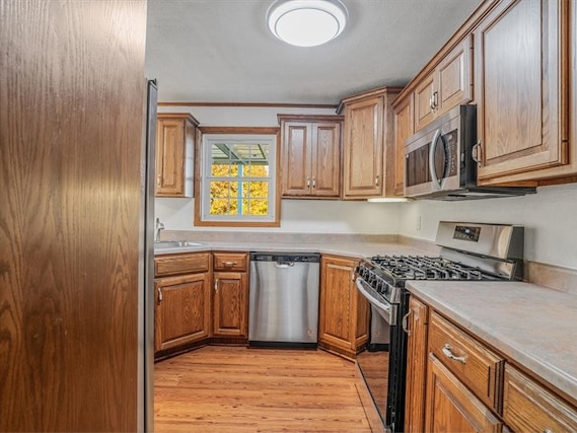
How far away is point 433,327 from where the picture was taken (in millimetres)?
1215

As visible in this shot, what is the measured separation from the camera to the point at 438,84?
5.98ft

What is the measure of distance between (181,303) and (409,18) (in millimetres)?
2508

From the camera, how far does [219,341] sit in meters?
2.82

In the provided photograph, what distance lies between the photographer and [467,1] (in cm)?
169

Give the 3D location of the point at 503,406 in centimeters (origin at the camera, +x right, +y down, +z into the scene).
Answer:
(55, 49, 83)

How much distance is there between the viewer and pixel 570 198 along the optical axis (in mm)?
1304

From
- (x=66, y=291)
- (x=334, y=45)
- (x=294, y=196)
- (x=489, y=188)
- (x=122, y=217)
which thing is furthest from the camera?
(x=294, y=196)

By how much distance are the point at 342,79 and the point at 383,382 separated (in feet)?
7.26

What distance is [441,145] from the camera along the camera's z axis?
1683 millimetres

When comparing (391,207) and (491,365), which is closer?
(491,365)

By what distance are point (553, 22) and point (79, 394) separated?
1.63 meters

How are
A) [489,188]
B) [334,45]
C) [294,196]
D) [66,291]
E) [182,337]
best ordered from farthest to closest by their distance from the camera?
[294,196]
[182,337]
[334,45]
[489,188]
[66,291]

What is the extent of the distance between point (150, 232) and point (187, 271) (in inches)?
59.1

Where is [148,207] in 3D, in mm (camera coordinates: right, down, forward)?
(-510, -33, 1177)

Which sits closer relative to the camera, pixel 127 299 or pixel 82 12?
pixel 82 12

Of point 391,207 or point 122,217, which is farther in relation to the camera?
point 391,207

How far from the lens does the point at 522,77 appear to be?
3.90 ft

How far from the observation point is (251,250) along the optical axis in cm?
277

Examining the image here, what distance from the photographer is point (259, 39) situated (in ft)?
6.82

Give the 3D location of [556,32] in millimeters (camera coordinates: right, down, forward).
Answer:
(857, -588, 1029)

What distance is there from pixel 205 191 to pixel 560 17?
2962 mm

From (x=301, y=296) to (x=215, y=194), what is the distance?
1.44 metres
